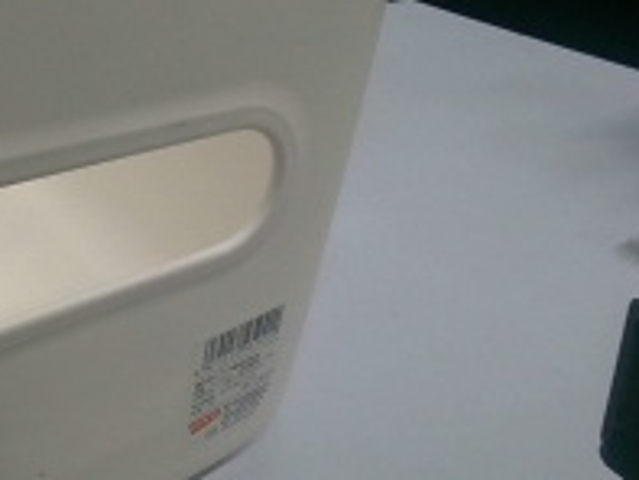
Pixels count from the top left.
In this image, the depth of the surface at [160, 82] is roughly 11.7 cm.
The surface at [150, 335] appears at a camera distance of 14.8 cm.
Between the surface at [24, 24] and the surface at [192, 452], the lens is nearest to the surface at [24, 24].
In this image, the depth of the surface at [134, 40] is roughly 10.9 cm.
